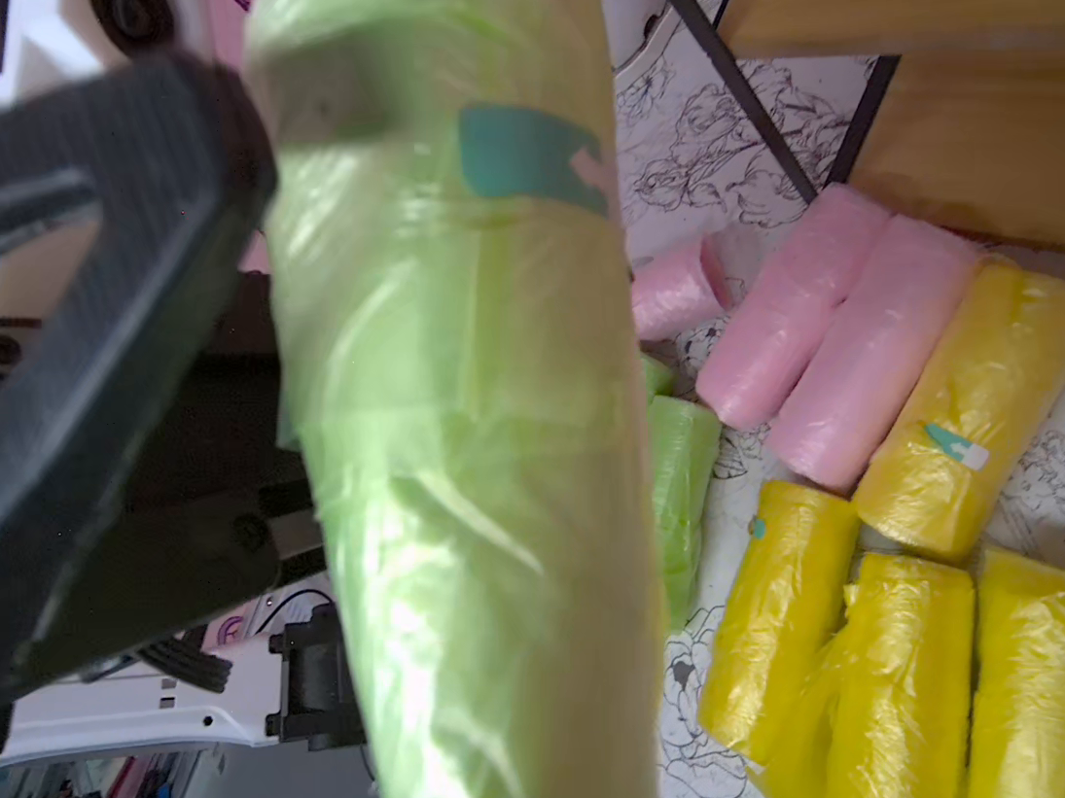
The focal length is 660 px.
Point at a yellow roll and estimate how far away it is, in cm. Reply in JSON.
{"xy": [1054, 618], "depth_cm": 27.3}
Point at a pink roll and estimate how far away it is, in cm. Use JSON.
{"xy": [840, 411], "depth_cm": 35.5}
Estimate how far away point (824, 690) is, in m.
0.329
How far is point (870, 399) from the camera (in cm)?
35.0
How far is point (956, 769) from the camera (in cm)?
29.1
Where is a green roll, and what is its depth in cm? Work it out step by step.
Location: (685, 428)
Endpoints: (684, 401), (684, 624)
Size in pixels = 624 - 401 = 223 px
Real size ≈ 13.1 cm
Depth = focal length · real size / size in pixels = 660 · 13.1 / 223 = 38.8 cm
